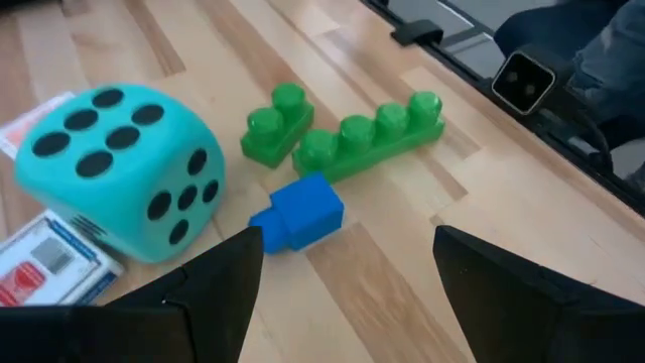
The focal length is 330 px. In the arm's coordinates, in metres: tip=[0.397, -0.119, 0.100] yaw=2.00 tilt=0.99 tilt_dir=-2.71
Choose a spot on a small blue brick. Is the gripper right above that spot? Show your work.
Small blue brick: at (300, 214)
Going straight down, the gripper lands at: (345, 324)
Error right in the image ≈ -0.026 m
Error up in the image ≈ 0.056 m
Image right, in the arm's axes = (cos(yaw), sin(yaw)) = (cos(2.00), sin(2.00)) = (-0.416, 0.909)
Image up, in the arm's axes = (-sin(yaw), cos(yaw)) = (-0.909, -0.416)
Move = error right × image right + error up × image up = -0.026 × (-0.416, 0.909) + 0.056 × (-0.909, -0.416) = (-0.040, -0.047) m
Goal = tip + move = (0.397, -0.119) + (-0.040, -0.047) = (0.357, -0.166) m
Distance to move = √((-0.040)² + (-0.047)²) = 0.062 m
Lined up (within 0.02 m)? 0.062 ≥ 0.02, so no
